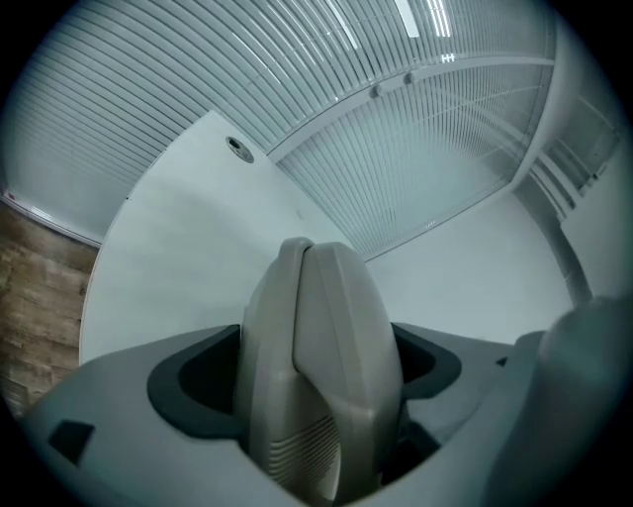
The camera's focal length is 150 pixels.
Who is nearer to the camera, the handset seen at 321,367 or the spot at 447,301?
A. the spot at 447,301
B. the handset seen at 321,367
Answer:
B.
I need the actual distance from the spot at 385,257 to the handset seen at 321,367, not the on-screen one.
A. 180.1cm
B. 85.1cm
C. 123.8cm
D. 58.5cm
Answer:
C.
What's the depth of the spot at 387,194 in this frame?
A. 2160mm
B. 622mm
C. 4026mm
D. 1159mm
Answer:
B.
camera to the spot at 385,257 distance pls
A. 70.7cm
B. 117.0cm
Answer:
B.
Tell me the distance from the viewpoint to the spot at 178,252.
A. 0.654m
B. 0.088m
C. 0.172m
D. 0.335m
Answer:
B.
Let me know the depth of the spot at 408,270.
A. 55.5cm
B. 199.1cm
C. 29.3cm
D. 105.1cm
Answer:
D.
